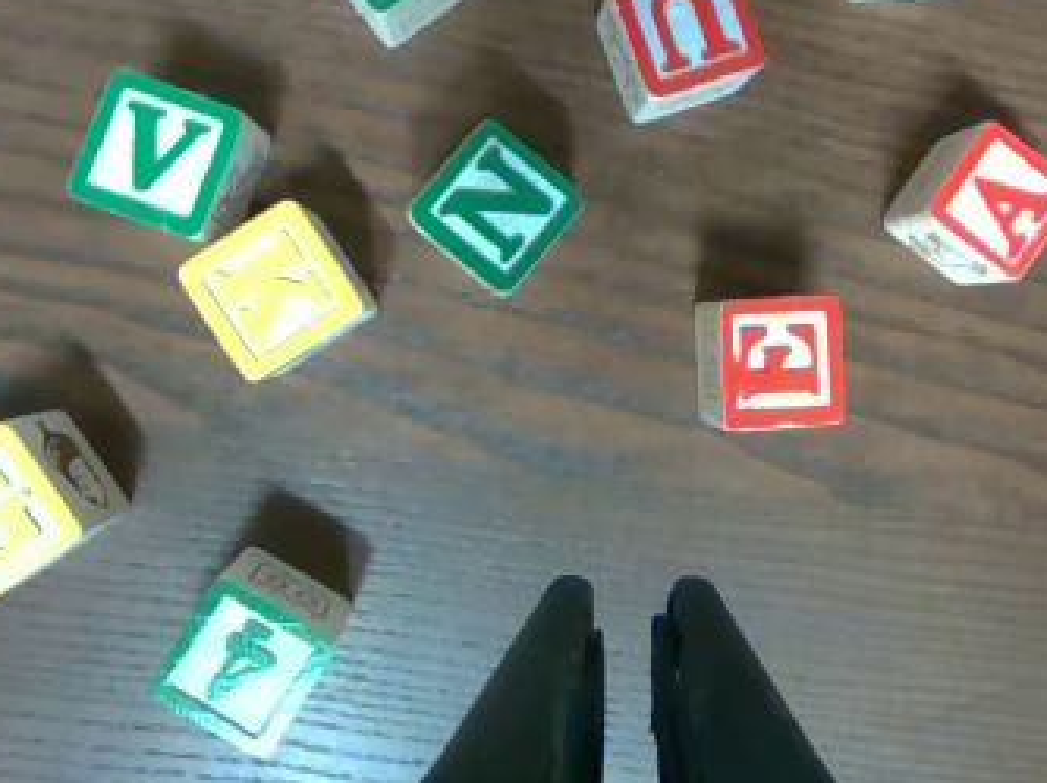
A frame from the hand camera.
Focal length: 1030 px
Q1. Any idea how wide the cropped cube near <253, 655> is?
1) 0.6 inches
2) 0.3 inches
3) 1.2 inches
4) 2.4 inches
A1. 3

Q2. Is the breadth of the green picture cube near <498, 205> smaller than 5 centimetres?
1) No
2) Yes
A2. 2

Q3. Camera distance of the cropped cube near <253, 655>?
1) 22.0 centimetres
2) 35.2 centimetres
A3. 1

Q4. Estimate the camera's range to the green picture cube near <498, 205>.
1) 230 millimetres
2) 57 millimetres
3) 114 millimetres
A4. 1

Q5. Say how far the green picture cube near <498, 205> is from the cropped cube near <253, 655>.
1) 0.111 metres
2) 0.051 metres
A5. 1

